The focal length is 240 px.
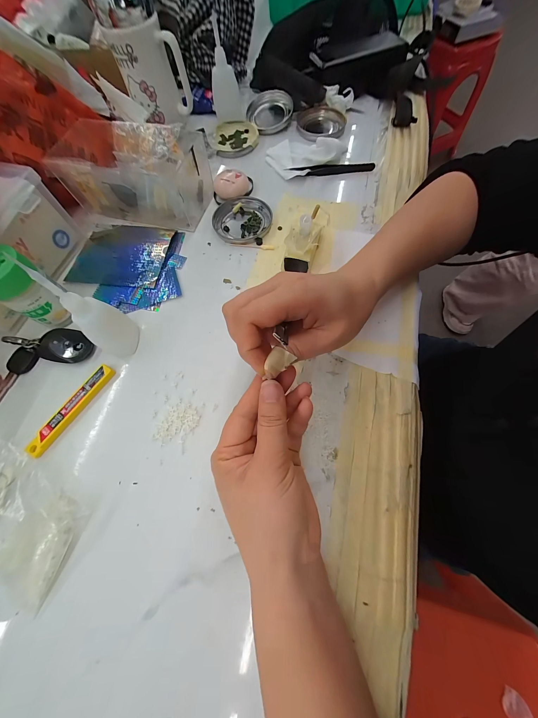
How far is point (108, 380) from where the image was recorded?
255mm

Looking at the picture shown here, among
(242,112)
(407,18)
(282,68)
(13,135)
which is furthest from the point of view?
(407,18)

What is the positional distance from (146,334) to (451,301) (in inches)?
47.06

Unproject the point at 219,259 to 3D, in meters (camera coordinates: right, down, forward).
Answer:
(-0.063, -0.129, 0.311)

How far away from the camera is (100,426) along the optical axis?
240 mm

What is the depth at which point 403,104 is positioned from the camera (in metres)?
0.388

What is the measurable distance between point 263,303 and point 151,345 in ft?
0.563

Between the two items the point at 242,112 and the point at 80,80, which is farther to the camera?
the point at 242,112

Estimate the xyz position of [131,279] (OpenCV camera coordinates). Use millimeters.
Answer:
(-173, -99, 302)

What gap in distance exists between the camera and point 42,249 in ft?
0.949

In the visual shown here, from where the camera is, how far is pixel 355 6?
0.430 metres

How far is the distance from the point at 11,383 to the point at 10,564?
0.169 metres

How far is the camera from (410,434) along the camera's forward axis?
0.720 feet

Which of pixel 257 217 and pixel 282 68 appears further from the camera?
pixel 282 68

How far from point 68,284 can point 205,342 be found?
0.200 metres

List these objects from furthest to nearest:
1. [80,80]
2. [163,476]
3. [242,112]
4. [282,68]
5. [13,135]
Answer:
[242,112]
[282,68]
[80,80]
[13,135]
[163,476]

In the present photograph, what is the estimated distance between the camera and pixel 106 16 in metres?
0.302

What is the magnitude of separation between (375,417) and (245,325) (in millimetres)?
152

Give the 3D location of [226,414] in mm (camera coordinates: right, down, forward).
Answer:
(-43, 55, 240)

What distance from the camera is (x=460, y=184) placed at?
0.240m

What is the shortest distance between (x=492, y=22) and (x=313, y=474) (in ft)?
6.914

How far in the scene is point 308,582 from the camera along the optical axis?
14.1 centimetres

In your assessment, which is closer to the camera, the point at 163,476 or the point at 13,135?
the point at 163,476
